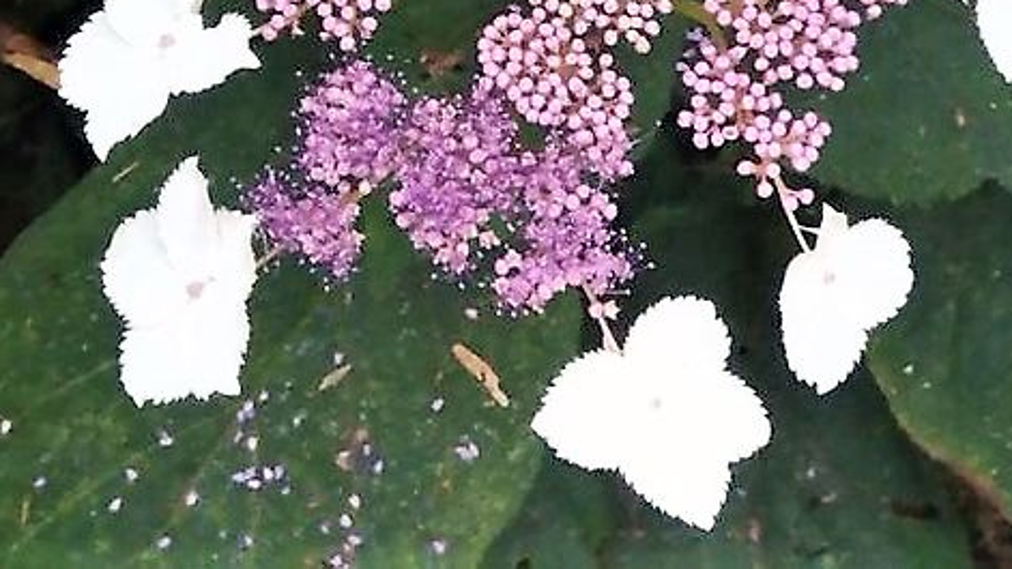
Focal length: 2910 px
[request] how far away is the purple flower head at <443, 187> from the camera in this shot
(Unit: centimetres) Round it.
[reply] 33 cm
[request] What's the range from the camera to the white sterile floret at <181, 293>? (Unit: centimetres) Round it.
[reply] 33 cm
[request] Looking at this photo, what's the depth of the point at <334, 312>? (Unit: centimetres) Round it.
[reply] 35 cm
[request] If I'm looking through this camera, how far away is the point at <828, 50>? (Unit: centimetres) Round it.
[reply] 33 cm
[request] Looking at this photo, what's the depth of the point at <353, 363>? (Unit: centimetres) Round it.
[reply] 35 cm
[request] What distance separates the point at <529, 166> from the camera? (Unit: centimetres) Round it.
[reply] 33 cm
